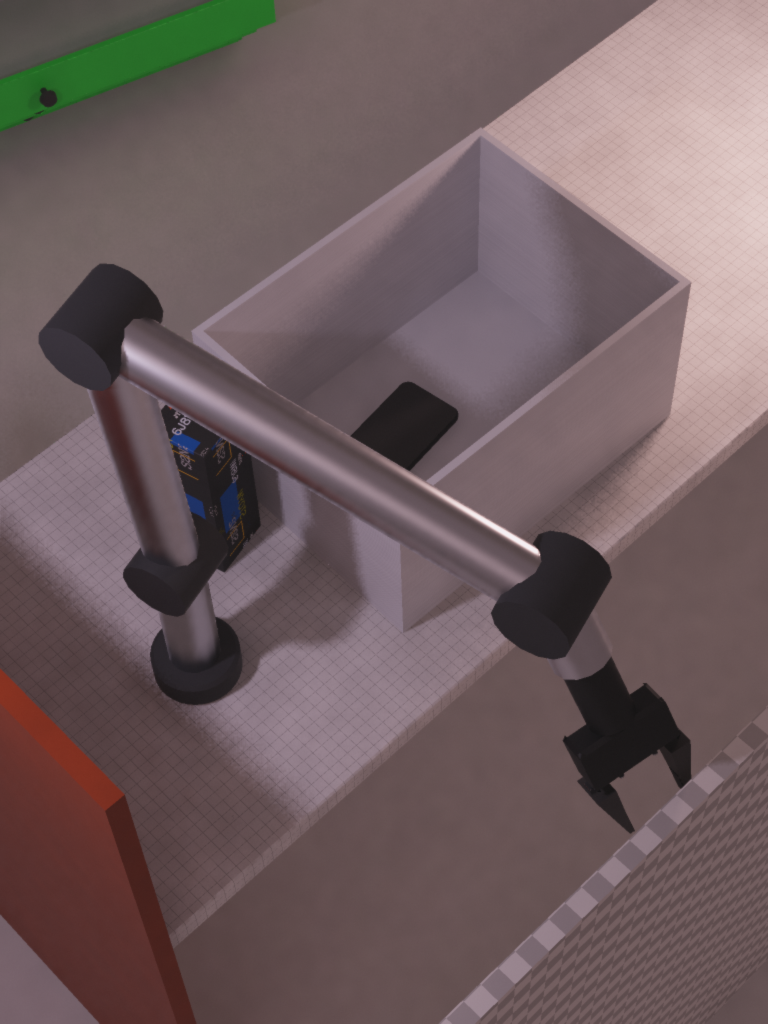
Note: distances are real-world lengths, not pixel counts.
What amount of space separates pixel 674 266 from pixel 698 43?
1.225ft

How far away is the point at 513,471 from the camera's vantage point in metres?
1.91

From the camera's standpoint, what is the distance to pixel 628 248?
1.97 m

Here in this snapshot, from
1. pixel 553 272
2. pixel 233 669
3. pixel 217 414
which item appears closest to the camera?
pixel 217 414

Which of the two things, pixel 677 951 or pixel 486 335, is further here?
pixel 486 335

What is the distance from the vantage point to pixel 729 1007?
239.9 cm

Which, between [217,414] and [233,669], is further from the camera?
[233,669]

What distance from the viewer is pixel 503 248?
2158 millimetres

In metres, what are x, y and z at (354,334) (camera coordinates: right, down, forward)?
(-0.032, -0.195, 2.126)

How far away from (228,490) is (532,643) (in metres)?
0.51

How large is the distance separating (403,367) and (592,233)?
279mm

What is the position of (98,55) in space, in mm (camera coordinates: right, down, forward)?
(-443, -708, 3006)

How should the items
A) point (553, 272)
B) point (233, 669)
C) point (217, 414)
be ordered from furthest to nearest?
point (553, 272) → point (233, 669) → point (217, 414)

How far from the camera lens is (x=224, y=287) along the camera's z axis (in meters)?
3.07

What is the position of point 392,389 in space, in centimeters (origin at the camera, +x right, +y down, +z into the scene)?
(0.9, -13.5, 214.0)

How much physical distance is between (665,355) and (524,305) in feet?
0.81

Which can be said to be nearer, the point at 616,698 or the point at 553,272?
the point at 616,698

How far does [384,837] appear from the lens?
253.8 cm

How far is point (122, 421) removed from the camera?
1.58m

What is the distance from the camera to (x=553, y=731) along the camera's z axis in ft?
8.59

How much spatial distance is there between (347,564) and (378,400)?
0.785 feet

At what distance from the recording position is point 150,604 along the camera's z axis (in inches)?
70.76

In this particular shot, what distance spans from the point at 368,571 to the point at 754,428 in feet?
1.58
